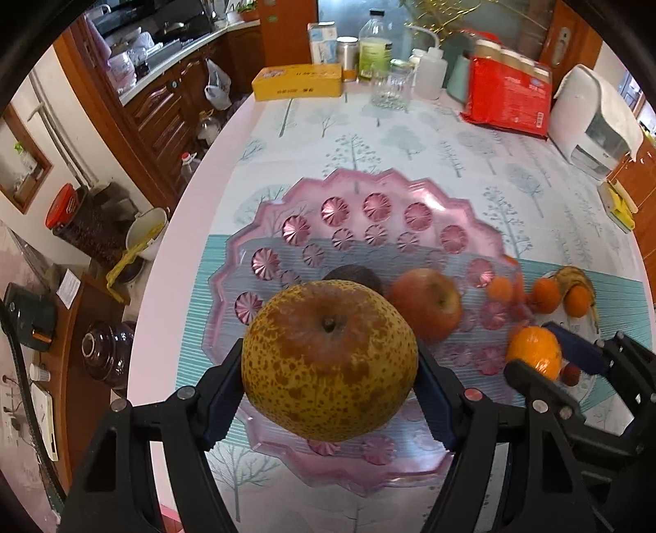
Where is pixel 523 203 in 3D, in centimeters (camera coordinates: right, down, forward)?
(32.4, -12.2, 30.9)

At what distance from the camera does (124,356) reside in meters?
0.716

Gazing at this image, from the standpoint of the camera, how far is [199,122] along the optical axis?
120.2 centimetres

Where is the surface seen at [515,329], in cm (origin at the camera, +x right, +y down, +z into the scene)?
(16.8, 4.5, 17.5)

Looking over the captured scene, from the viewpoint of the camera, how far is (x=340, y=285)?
0.096 m

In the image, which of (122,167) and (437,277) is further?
(122,167)

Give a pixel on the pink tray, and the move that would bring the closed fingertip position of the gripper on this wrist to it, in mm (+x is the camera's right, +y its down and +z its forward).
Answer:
(262,217), offset (-58, -90, 88)

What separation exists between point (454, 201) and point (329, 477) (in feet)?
0.849

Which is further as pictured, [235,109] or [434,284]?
[235,109]

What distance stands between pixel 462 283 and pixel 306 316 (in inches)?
7.86

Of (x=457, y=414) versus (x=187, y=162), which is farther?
(x=187, y=162)

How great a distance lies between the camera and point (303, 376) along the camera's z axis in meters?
0.072

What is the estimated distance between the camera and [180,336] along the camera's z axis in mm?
240

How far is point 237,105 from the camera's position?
1.472 m

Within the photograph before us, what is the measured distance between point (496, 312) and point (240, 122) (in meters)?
0.498

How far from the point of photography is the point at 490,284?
0.206m

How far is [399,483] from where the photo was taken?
0.411ft

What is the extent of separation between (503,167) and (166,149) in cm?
142.6
